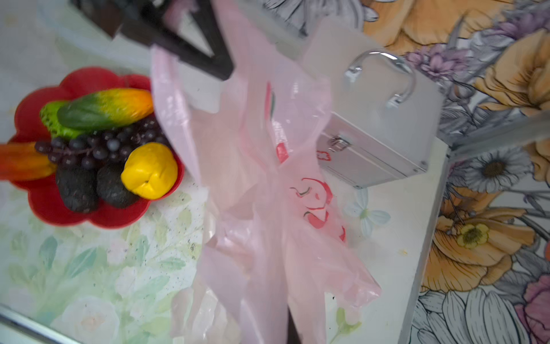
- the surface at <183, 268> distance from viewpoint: 0.346 meters
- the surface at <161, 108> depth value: 0.157 meters
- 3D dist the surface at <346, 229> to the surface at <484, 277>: 0.285 meters
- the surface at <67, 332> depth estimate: 0.297 meters
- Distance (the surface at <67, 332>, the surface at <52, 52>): 0.463 meters
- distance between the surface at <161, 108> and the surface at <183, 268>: 0.283 meters
